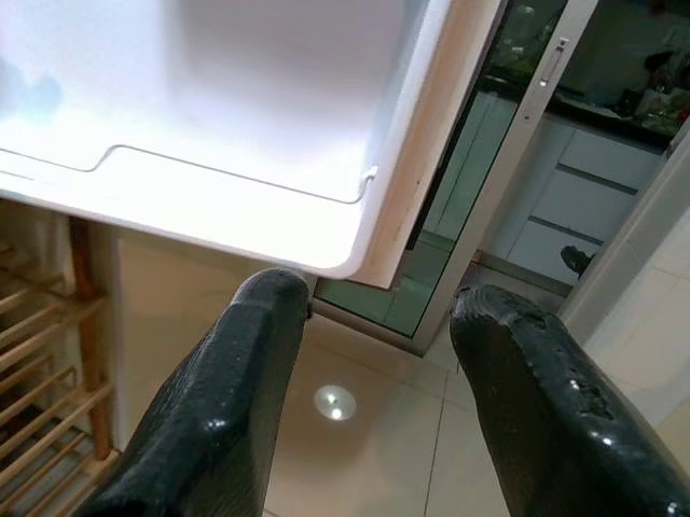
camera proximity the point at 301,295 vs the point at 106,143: The point at 301,295.
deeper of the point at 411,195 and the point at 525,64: The point at 525,64.
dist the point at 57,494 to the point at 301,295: 91.1 centimetres.
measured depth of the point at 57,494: 75.3 centimetres.
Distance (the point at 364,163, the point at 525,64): 73.3 centimetres.
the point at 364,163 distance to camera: 36.2 centimetres.
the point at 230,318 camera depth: 7.1 centimetres.
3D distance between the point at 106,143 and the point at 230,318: 34.8 centimetres.
